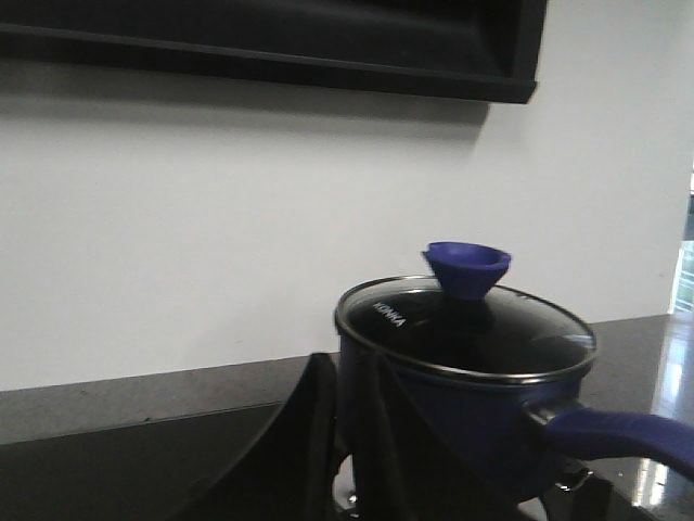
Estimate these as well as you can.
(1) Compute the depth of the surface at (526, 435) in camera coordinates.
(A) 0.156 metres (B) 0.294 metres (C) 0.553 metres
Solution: (B)
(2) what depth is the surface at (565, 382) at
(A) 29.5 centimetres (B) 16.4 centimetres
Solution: (A)
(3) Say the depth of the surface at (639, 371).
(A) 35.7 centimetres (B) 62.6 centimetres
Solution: (B)
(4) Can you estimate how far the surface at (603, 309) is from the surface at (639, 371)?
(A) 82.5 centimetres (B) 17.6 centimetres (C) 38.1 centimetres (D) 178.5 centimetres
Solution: (B)
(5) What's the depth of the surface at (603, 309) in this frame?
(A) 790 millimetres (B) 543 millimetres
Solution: (A)
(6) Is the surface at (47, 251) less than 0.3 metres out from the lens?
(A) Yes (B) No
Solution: (B)
